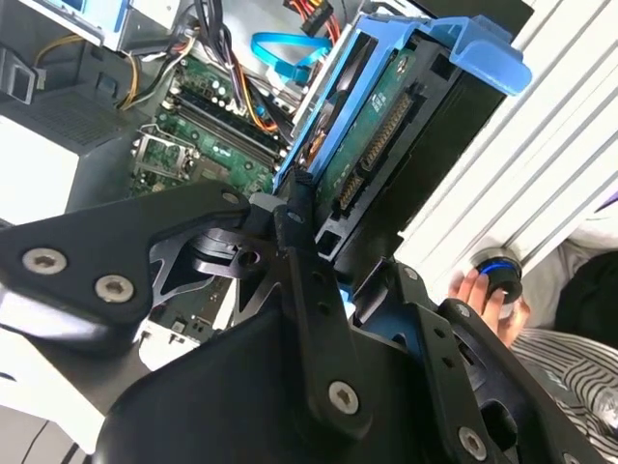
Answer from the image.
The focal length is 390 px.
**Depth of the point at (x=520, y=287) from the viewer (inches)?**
approximately 19.8 in

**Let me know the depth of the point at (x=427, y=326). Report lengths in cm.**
approximately 9.4 cm

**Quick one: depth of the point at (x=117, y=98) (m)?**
approximately 0.468 m

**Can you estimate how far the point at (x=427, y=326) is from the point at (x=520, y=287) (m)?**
approximately 0.485 m

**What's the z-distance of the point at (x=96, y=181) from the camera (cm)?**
approximately 41.3 cm

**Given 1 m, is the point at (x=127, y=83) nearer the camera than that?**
yes

